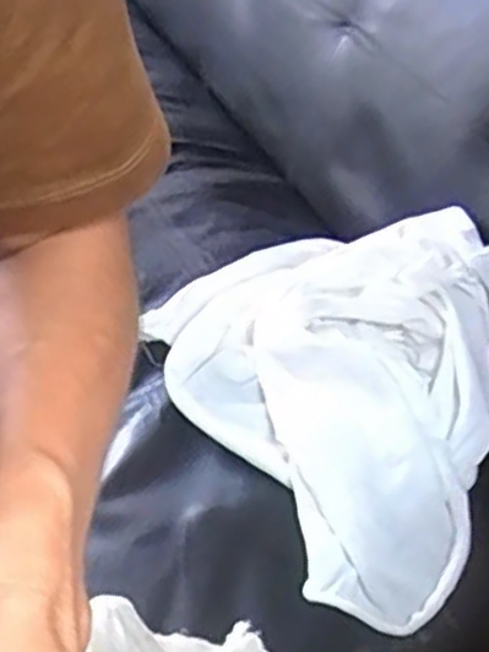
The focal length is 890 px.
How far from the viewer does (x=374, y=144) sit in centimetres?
109.6

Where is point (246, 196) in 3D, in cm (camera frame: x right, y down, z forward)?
(0.4, -17.5, 120.9)

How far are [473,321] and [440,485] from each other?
19.2cm

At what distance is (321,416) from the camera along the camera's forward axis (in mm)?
776

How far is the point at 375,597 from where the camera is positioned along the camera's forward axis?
0.68 m

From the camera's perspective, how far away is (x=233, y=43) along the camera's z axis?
142.8 centimetres

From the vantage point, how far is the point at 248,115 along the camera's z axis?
54.48 inches

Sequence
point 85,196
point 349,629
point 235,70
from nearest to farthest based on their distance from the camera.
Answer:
1. point 85,196
2. point 349,629
3. point 235,70

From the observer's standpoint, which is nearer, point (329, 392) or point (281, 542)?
point (281, 542)

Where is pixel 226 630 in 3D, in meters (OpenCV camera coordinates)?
(-0.014, 0.228, 0.659)

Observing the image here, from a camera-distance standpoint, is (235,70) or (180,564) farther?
(235,70)

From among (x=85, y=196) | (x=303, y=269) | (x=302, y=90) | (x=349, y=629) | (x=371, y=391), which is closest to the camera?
(x=85, y=196)

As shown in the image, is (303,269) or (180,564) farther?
(303,269)

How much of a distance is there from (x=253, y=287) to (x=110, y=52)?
603mm

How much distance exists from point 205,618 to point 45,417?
1.334ft

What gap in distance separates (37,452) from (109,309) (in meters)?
0.09

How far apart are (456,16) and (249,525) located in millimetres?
618

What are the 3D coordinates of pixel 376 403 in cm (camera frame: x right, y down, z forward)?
(11.3, 6.6, 75.0)

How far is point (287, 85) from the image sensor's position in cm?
129.8

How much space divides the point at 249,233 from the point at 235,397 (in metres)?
0.28

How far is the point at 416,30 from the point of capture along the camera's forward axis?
1054 mm

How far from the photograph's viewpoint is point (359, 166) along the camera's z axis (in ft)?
3.67

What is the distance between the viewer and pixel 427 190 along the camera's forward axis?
1.00m
